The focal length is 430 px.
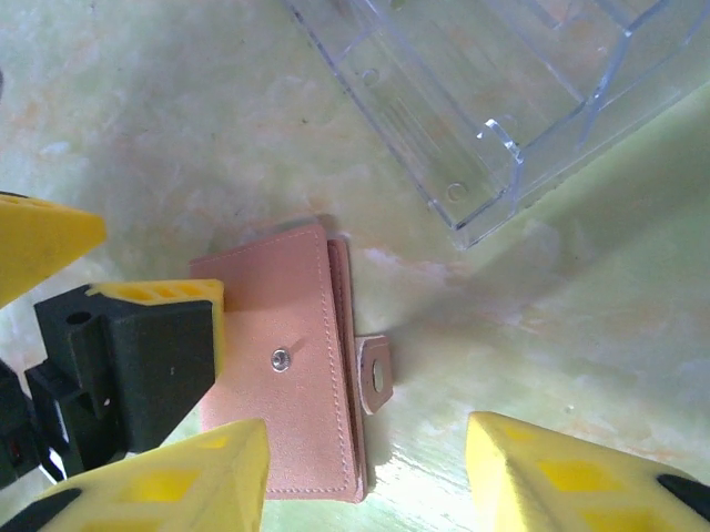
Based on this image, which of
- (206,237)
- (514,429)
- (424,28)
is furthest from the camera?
(206,237)

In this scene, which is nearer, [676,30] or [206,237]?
[676,30]

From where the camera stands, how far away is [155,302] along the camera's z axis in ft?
0.454

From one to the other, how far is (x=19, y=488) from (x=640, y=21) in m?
0.392

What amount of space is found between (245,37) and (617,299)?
0.650 ft

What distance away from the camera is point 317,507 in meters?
0.177

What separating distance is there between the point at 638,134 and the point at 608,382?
0.263 feet

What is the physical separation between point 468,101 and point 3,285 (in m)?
0.223

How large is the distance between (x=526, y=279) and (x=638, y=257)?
0.034 meters

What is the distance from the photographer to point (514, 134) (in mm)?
153

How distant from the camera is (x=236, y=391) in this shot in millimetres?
186

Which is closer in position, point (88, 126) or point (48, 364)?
point (48, 364)

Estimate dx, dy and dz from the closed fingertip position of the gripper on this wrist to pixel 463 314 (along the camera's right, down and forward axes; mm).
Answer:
(36, -19, 65)

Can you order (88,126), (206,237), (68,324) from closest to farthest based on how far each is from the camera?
1. (68,324)
2. (206,237)
3. (88,126)

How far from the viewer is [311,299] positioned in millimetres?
175

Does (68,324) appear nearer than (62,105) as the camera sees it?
Yes

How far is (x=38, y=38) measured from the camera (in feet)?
0.937

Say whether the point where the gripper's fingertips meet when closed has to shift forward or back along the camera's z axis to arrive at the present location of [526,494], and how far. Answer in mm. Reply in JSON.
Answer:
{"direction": "back", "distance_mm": 31}

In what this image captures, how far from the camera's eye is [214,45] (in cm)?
21.8

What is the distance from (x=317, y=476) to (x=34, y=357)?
21.0cm

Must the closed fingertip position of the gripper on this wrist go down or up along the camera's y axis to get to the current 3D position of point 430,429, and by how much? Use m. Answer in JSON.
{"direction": "down", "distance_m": 0.024}

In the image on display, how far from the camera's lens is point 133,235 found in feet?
0.770

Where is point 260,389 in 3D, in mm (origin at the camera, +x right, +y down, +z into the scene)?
(-41, 52, 182)

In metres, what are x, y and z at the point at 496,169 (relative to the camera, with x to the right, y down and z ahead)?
(0.050, -0.035, 0.155)

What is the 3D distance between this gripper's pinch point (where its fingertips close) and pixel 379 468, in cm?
8.6

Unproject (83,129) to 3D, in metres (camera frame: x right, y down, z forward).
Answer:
(-0.167, -0.084, 0.260)

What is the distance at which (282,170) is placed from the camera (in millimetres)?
195
